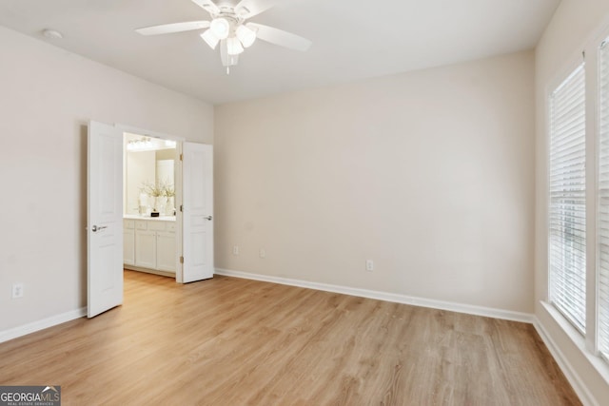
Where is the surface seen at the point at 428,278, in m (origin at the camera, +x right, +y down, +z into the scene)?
(1.48, 0.89, 3.47)

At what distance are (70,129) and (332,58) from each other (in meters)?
2.92

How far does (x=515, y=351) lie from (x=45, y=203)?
4.54 meters

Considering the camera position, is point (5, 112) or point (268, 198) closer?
point (5, 112)

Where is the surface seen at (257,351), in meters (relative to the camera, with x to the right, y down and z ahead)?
(-0.40, 1.25, 2.46)

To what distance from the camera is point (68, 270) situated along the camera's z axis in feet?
10.2

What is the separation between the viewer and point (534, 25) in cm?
260

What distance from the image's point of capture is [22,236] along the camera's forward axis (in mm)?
2742

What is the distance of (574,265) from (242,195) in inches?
157

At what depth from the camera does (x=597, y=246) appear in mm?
1742

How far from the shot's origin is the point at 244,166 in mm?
4688

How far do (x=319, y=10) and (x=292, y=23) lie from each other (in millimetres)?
284

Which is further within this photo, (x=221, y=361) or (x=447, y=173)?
(x=447, y=173)

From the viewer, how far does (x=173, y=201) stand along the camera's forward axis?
5.81 m

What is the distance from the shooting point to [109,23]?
102 inches

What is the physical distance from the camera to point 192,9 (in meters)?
2.39

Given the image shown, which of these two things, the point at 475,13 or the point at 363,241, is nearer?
the point at 475,13

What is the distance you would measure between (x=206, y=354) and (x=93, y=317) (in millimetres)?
1639

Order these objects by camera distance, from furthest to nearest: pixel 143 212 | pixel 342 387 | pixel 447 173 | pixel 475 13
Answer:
pixel 143 212
pixel 447 173
pixel 475 13
pixel 342 387

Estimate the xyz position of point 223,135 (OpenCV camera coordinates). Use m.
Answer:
(-1.36, -1.13, 4.89)

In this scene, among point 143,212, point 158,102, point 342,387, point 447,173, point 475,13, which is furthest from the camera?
point 143,212

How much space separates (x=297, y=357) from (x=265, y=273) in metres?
2.21

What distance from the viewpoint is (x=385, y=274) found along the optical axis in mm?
3701
